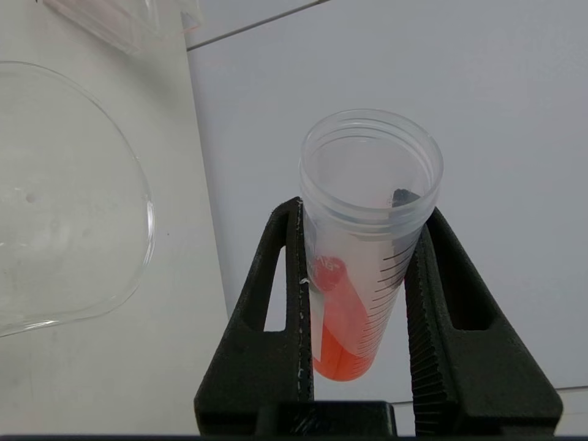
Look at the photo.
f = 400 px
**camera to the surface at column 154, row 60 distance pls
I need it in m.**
0.379 meters

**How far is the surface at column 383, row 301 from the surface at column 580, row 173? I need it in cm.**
31.7 centimeters

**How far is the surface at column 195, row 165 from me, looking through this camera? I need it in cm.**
40.8 centimeters

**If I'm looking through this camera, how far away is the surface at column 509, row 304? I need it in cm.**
33.1 centimeters

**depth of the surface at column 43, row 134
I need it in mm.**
251 millimeters

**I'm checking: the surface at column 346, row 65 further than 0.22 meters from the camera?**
Yes

